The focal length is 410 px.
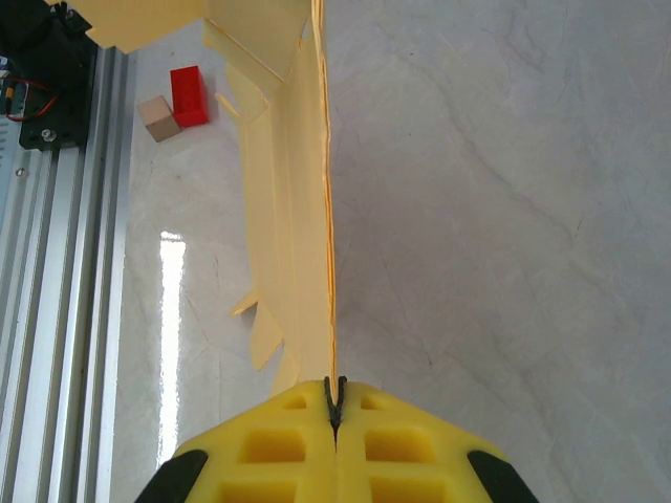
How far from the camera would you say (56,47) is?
16.64 inches

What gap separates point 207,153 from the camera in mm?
441

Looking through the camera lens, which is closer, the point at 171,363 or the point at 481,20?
the point at 171,363

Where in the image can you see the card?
(303,209)

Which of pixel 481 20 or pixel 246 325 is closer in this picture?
pixel 246 325

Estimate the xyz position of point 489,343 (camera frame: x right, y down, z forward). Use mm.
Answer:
(141, 80, 365)

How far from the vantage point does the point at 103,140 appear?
1.500 feet

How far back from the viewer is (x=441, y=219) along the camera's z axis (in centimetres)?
40.6

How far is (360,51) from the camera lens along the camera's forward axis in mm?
481

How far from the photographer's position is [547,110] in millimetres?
444

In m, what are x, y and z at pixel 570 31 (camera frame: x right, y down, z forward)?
(0.282, -0.260, 0.479)

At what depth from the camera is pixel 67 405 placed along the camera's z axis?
360mm

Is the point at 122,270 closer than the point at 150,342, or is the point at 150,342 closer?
the point at 150,342

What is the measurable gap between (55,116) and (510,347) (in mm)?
525

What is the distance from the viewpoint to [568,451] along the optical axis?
0.33 m

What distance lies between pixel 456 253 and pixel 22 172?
1.524ft

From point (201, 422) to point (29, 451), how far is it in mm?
148
